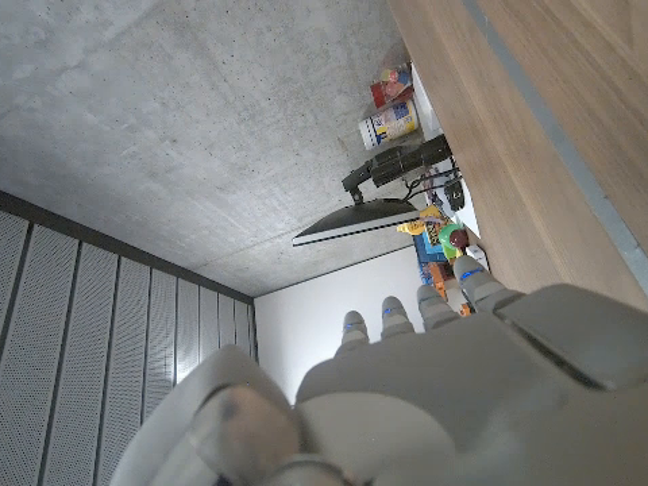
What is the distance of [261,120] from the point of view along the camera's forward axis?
1148 mm

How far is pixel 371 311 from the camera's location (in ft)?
7.548

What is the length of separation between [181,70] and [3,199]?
3.084 feet

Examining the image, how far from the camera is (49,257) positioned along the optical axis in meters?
1.257

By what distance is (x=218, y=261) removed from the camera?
6.568 feet

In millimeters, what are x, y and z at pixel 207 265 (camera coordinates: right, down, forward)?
(-801, 144, 2019)

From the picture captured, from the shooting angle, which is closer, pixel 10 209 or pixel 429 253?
pixel 10 209

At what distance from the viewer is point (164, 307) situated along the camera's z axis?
1730 millimetres

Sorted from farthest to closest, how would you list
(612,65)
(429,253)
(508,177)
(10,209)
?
1. (429,253)
2. (10,209)
3. (508,177)
4. (612,65)

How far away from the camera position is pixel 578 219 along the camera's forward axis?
228mm

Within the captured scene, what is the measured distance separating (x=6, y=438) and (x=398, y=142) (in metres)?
1.717

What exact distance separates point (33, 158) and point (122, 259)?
0.608m

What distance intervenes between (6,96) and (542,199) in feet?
4.483

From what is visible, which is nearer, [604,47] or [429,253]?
[604,47]

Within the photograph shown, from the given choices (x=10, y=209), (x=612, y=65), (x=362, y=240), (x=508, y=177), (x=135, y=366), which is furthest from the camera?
(x=362, y=240)

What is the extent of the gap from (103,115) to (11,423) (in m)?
1.021

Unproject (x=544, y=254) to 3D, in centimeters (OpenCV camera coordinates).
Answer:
(21.7, 1.1, 30.1)

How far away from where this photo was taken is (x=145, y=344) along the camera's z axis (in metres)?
1.539

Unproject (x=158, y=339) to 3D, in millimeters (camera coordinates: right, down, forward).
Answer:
(-928, 499, 1629)

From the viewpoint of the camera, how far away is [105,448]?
1.216 m

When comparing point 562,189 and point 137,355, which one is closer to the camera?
point 562,189

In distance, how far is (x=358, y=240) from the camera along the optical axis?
2149 millimetres

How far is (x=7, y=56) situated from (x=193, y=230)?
93.2 cm
